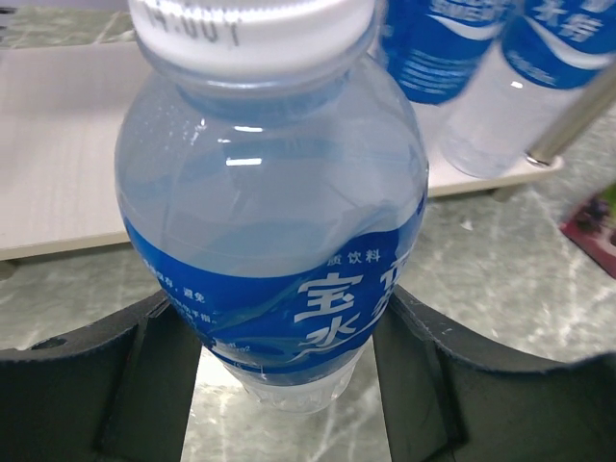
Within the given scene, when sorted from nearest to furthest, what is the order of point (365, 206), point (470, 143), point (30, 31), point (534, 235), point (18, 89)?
point (365, 206), point (470, 143), point (18, 89), point (534, 235), point (30, 31)

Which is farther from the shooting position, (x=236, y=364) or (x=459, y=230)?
(x=459, y=230)

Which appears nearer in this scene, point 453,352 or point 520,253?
point 453,352

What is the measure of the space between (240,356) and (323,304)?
0.095 ft

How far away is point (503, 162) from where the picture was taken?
0.971 feet

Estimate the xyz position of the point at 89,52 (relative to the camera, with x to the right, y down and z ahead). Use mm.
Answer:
(-196, -164, 337)

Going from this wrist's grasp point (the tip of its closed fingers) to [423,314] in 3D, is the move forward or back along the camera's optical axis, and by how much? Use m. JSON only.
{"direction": "back", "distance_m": 0.051}

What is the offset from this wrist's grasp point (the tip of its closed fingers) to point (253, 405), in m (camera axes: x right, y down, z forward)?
(-0.034, 0.111, 0.131)

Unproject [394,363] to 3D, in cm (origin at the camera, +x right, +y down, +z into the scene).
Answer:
(2.5, 3.7, 10.6)

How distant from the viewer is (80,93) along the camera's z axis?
31.6 centimetres

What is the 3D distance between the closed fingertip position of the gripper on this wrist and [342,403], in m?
0.179

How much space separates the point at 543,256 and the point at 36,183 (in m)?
0.437

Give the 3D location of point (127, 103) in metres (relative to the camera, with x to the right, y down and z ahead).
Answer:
(-0.151, -0.110, 0.315)

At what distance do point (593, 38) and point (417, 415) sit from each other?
22.0cm

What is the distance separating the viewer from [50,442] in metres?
0.061

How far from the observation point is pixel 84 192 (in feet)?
0.903

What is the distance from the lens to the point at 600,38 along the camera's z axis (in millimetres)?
195

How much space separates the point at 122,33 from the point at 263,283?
19.75 inches

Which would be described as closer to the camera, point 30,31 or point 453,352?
point 453,352

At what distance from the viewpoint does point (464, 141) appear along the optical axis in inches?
11.61

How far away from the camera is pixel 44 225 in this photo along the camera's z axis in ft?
0.857

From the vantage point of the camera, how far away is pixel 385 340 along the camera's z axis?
11.8cm

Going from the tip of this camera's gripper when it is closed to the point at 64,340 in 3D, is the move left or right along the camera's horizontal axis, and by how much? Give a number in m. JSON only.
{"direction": "left", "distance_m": 0.045}

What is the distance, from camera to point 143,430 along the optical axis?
88 mm

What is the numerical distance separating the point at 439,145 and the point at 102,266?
0.996 ft

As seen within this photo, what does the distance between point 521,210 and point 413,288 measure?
0.149 m

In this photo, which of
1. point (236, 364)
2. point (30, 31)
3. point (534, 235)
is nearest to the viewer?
point (236, 364)
